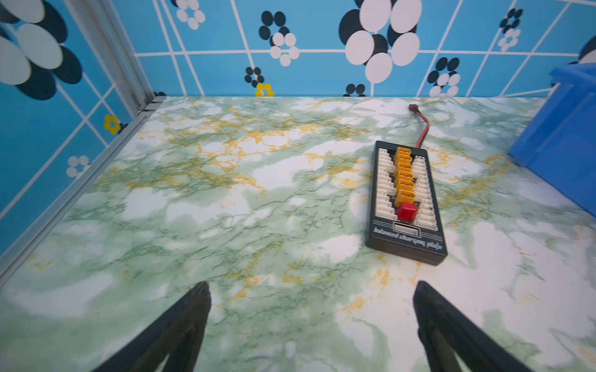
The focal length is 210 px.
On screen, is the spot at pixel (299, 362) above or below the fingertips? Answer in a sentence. In the photo, the spot at pixel (299, 362) is below the fingertips.
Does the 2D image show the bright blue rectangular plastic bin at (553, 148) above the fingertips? Yes.
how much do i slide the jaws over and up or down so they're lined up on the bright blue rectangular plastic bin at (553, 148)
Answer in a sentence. Move the gripper 305 millimetres right and 0 millimetres up.
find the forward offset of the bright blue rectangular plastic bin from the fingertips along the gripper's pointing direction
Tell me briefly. Still 181 millimetres.
